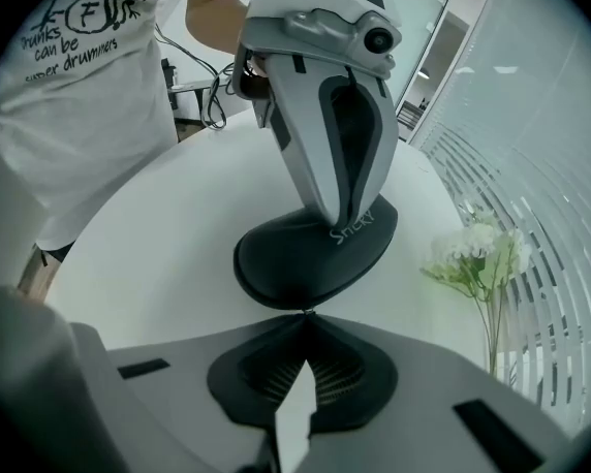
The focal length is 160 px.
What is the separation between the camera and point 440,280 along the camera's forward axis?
0.451 ft

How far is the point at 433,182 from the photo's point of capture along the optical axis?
0.311 meters

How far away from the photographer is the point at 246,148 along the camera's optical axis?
0.241 metres

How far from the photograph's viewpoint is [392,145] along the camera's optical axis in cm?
8.1

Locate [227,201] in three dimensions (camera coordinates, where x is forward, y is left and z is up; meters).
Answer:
(0.168, 0.076, 0.039)

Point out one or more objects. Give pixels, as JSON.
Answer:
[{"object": "black glasses case", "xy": [312, 249]}, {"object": "white table", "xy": [158, 225]}]

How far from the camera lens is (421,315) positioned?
0.120 meters

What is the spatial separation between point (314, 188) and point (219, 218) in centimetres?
12.0

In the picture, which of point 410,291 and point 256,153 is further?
point 256,153

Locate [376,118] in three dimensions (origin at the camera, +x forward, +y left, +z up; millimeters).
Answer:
(71, -46, 69)

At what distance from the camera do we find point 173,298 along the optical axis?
0.103 m

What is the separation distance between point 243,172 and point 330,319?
20.0 cm

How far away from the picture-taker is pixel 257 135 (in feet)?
0.898

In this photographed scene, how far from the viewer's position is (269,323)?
8.8 cm

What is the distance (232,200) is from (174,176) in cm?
11.1

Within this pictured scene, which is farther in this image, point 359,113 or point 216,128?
point 216,128

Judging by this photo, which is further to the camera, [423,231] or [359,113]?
[423,231]

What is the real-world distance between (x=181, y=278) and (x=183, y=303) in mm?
22
